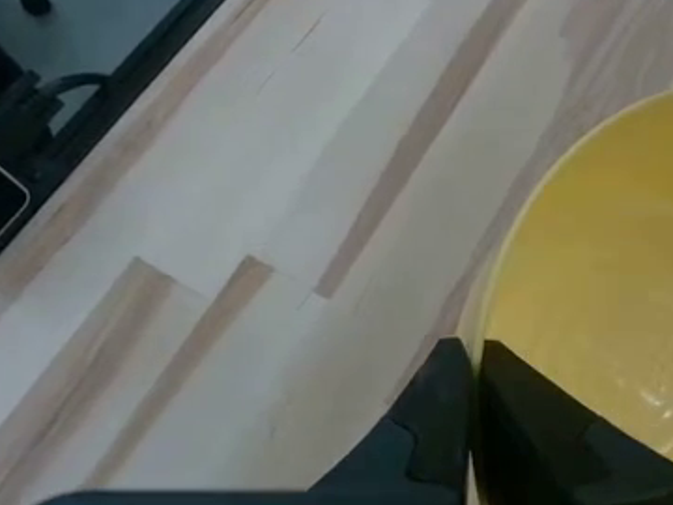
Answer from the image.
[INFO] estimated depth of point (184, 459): 0.248 meters
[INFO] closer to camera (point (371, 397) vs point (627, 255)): Point (627, 255)
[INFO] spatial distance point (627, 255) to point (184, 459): 0.188 meters
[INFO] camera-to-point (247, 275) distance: 0.275 meters
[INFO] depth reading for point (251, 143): 0.302 meters
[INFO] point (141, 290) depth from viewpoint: 0.278 meters
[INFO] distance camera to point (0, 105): 0.275 meters
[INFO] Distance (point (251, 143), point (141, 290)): 0.086 meters
